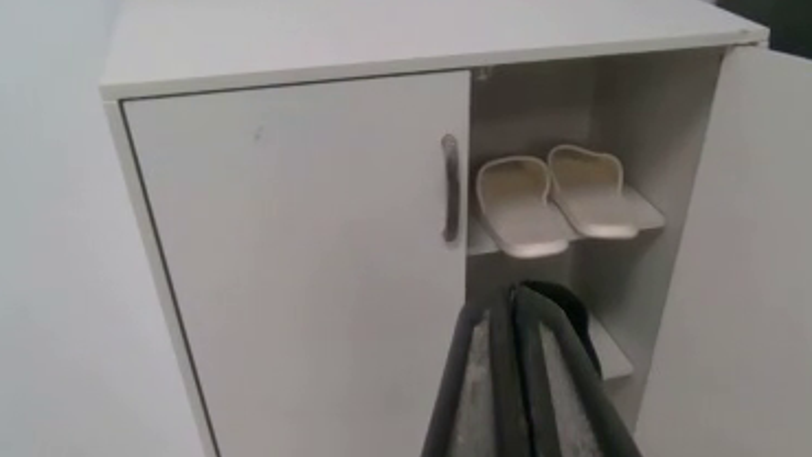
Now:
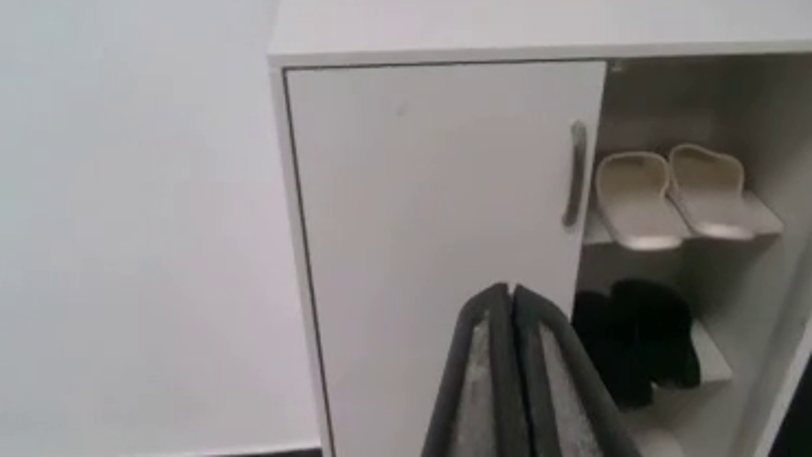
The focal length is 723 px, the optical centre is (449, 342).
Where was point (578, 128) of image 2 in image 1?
[448, 141]
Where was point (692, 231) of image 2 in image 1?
[577, 234]
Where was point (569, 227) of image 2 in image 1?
[450, 242]
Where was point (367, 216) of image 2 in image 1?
[234, 249]
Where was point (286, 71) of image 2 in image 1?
[123, 102]
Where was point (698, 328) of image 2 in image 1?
[596, 326]
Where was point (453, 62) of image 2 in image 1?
[307, 81]
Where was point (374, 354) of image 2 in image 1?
[260, 392]
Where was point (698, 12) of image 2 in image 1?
[560, 13]
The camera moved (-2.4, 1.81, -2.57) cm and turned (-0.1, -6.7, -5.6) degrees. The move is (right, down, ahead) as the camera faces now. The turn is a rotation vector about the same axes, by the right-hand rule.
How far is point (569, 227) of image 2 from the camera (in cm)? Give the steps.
Match in image 1: (450, 242)
Lens distortion: small
Corrected for the turn = (450, 242) rotated by (0.1, 6.7, 5.6) degrees = (545, 245)
Parallax in x = 545 - 569 = -24 px
Pixels from centre = 545 - 449 = 96 px
Depth = (focal length * move right - pixels from centre * move ahead) / parallax = (723 * (-2.4) - 96 * (-2.57)) / (-24) = (-1735.2 - (-246.72)) / (-24) = -1488.48 / (-24) = 62.0 cm
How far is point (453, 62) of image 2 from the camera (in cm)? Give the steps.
Match in image 1: (307, 81)
Lens distortion: small
Corrected for the turn = (307, 81) rotated by (0.1, 6.7, 5.6) degrees = (419, 75)
Parallax in x = 419 - 453 = -34 px
Pixels from centre = 419 - 449 = -30 px
Depth = (focal length * move right - pixels from centre * move ahead) / parallax = (723 * (-2.4) - (-30) * (-2.57)) / (-34) = (-1735.2 - 77.1) / (-34) = -1812.3 / (-34) = 53.3 cm
